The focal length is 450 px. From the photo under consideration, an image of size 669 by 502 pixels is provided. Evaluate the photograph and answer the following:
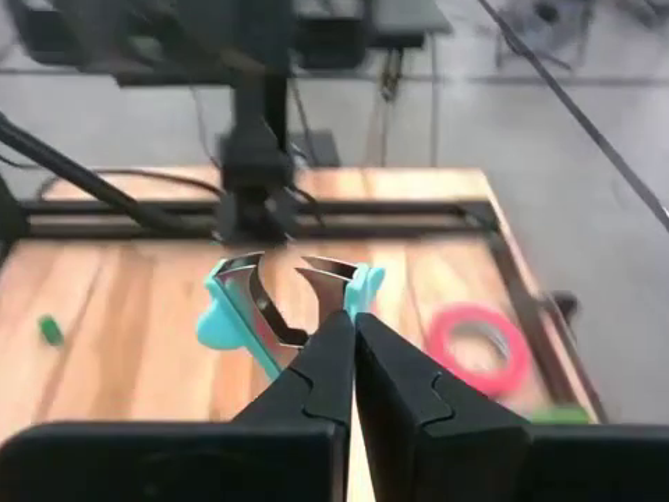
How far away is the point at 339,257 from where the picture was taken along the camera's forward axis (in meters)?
0.679

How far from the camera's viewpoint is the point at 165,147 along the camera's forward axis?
7.368 ft

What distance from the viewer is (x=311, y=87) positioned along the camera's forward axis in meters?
2.801

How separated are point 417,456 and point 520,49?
12.324ft

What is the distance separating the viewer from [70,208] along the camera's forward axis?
0.687 meters

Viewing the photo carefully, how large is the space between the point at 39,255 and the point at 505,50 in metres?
3.517

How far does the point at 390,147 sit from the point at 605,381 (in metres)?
1.447

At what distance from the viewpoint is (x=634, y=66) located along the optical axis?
3304mm

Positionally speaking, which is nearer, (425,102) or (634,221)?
(634,221)

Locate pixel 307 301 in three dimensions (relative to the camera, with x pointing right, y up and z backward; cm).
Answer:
(-3.8, -7.0, -61.8)

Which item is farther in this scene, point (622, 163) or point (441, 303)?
point (622, 163)

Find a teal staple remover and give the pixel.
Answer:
[259,310]

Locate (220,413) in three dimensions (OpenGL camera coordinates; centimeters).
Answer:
(-12.9, -18.4, -50.3)

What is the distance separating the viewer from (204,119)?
2.455 m

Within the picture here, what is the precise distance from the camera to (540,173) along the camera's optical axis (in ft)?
7.664

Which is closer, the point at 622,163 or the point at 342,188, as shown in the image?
the point at 342,188

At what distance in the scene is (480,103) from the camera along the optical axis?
2.812 metres

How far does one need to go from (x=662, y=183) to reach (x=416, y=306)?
7.638 ft
